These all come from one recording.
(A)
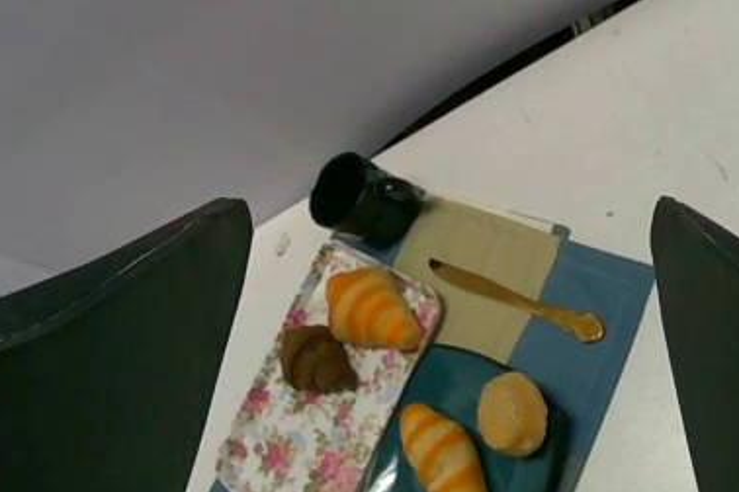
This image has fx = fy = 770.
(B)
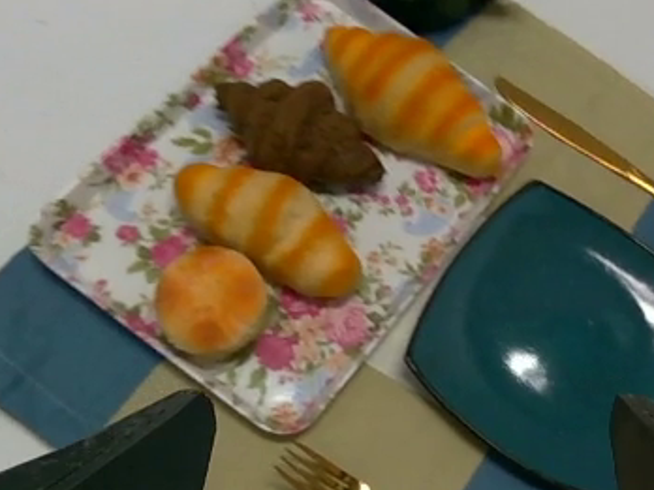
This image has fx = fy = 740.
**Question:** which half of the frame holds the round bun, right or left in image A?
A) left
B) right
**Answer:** B

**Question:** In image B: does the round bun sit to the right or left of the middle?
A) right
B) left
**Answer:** B

